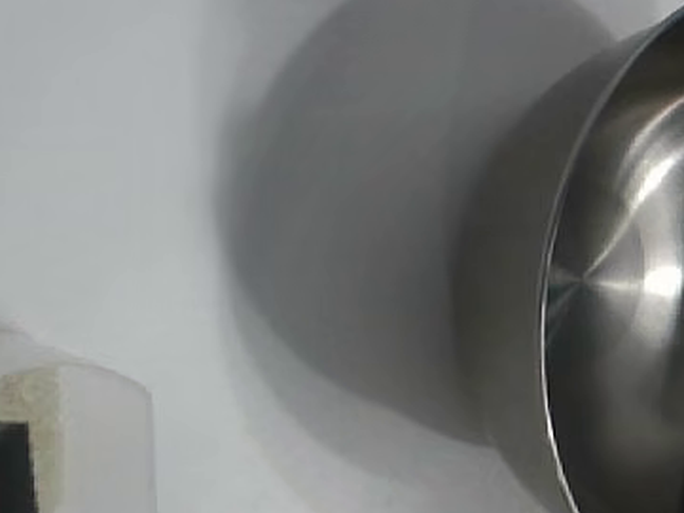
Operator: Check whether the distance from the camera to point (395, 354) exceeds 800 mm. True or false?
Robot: false
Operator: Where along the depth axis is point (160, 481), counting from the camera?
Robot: about 328 mm
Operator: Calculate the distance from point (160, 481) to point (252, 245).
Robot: about 85 mm
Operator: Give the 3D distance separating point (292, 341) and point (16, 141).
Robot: about 116 mm
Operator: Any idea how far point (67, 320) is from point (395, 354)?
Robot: about 121 mm
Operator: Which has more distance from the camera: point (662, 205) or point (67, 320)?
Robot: point (662, 205)
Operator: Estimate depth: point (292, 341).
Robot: about 350 mm
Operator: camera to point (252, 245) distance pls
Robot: about 341 mm
